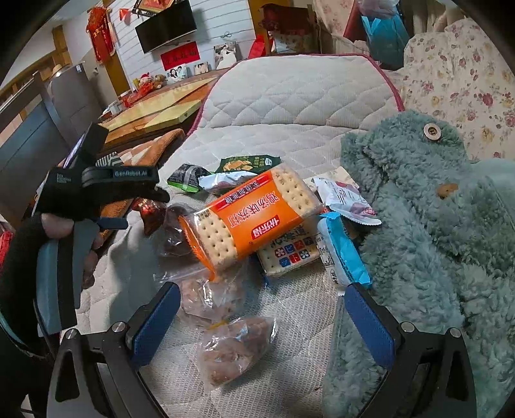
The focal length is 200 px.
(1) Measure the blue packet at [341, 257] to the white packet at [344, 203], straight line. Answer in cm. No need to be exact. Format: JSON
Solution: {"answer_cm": 6}
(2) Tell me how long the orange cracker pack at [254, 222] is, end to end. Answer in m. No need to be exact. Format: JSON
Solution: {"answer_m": 0.12}
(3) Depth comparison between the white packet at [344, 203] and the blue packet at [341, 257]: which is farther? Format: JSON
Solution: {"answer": "white packet"}
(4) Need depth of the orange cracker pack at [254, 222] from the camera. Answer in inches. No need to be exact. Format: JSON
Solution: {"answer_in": 6}
